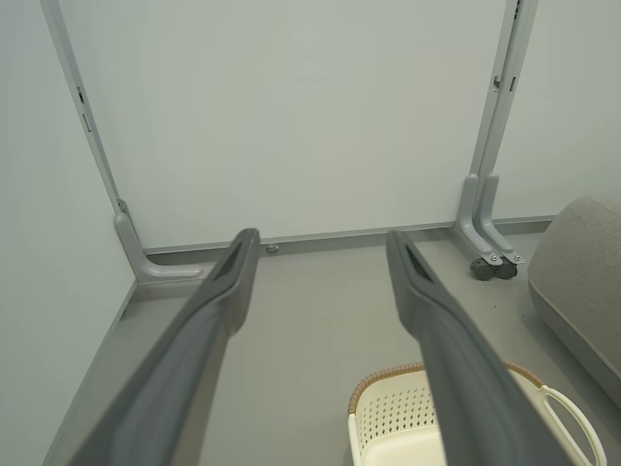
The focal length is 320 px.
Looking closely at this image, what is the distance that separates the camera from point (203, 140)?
745 millimetres

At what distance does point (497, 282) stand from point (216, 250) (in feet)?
2.574

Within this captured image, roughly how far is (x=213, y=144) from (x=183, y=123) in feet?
0.264

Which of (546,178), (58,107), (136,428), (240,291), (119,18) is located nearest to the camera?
(136,428)

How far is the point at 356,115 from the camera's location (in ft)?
2.513

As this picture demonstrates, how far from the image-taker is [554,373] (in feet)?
2.051

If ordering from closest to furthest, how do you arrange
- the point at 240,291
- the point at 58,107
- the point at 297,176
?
the point at 240,291 → the point at 58,107 → the point at 297,176

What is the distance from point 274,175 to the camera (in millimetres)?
817

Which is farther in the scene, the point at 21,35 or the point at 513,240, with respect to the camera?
the point at 513,240

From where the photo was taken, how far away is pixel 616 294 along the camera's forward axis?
49.1 centimetres

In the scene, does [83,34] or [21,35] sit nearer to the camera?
[21,35]

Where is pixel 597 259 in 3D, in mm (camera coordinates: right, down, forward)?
(493, 45, 524)

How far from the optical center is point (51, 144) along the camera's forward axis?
1.636 feet

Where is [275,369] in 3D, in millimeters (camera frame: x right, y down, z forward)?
(-70, 280, 658)

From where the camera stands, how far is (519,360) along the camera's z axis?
653mm

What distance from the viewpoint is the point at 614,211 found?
52.4cm

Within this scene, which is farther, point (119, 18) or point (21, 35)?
point (119, 18)

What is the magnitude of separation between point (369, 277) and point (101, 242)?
2.111 feet

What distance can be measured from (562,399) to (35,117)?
0.857 metres

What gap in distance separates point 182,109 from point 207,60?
122 millimetres

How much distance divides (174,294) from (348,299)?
0.447 metres

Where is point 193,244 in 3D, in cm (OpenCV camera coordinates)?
(-32.5, 3.1, 89.1)

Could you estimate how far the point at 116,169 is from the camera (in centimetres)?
75.0
